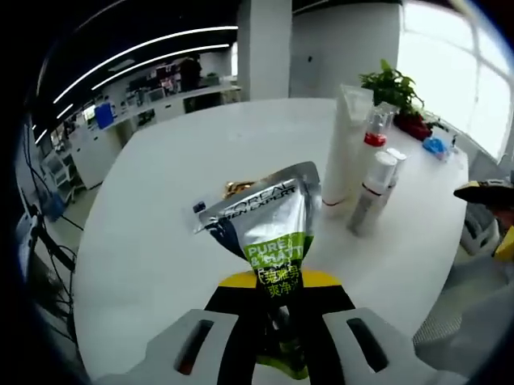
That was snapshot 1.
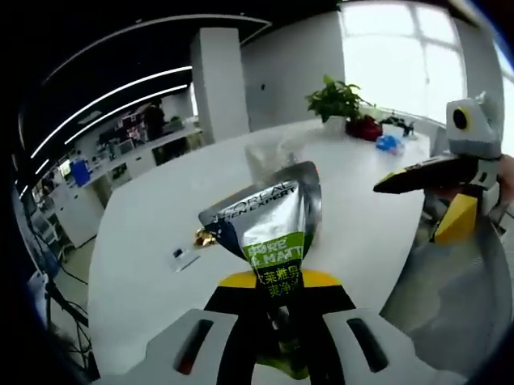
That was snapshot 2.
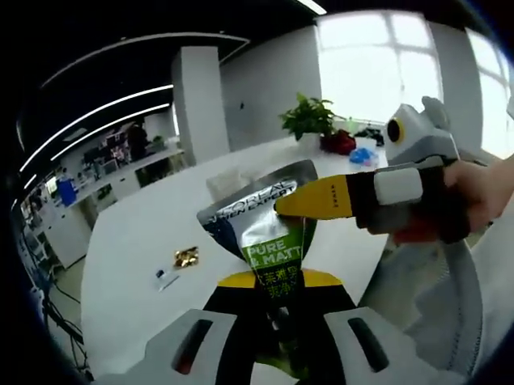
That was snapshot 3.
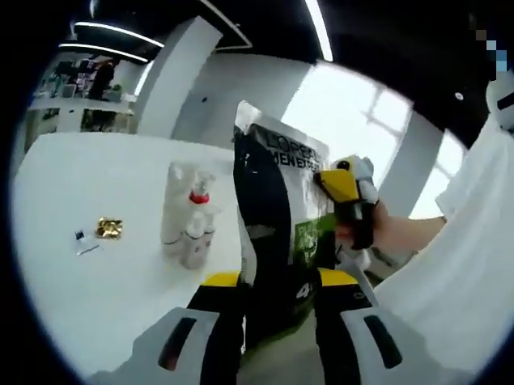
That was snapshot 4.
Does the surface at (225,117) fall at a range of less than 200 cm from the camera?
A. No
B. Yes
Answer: A
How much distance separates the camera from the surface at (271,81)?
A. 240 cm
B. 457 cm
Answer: A
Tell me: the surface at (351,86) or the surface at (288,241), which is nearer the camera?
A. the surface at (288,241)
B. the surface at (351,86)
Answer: A
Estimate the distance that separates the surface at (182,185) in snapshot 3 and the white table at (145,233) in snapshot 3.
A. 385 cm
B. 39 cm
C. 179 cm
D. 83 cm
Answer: B
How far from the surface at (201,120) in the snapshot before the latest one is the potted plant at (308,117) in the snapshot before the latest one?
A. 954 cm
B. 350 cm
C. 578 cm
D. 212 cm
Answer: D
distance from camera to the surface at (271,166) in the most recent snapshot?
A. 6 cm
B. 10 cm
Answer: B
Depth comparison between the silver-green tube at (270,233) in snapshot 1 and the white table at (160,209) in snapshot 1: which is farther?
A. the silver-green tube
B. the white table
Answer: B
